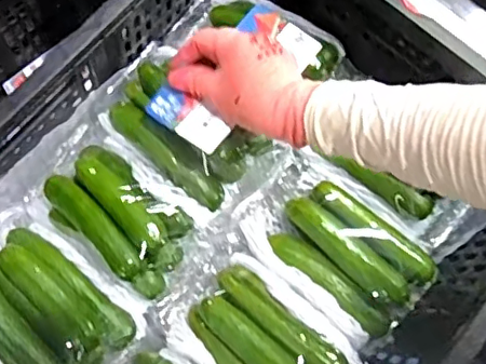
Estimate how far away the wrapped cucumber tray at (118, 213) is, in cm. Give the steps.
Edge pixels: (45, 182), (166, 286)
Actual span ≈ 15.2 cm
Span in the image = sqrt((166 - 45)^2 + (286 - 182)^2) = 160 px
Focal length ≈ 600 px
Depth = focal length * actual span / span in the image = 600 * 15.2 / 160 = 57.0 cm
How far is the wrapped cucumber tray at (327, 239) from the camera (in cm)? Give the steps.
Edge pixels: (274, 186), (410, 309)
Actual span ≈ 17.2 cm
Span in the image = sqrt((410 - 274)^2 + (309 - 186)^2) = 183 px
Depth = focal length * actual span / span in the image = 600 * 17.2 / 183 = 56.4 cm
